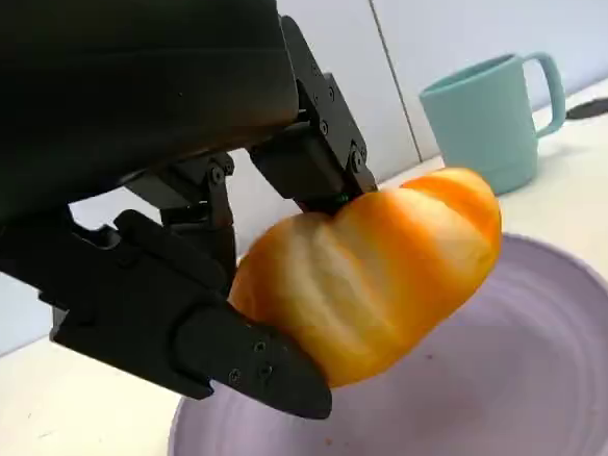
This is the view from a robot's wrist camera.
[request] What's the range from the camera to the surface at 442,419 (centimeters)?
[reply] ~17.3 centimeters
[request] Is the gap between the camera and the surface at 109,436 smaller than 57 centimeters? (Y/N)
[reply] Y
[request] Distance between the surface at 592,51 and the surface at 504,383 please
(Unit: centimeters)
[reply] ~51.1 centimeters
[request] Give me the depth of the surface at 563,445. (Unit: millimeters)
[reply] ~141 millimeters
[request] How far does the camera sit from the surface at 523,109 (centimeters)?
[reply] ~32.4 centimeters
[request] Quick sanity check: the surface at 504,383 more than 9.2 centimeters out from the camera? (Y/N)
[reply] Y
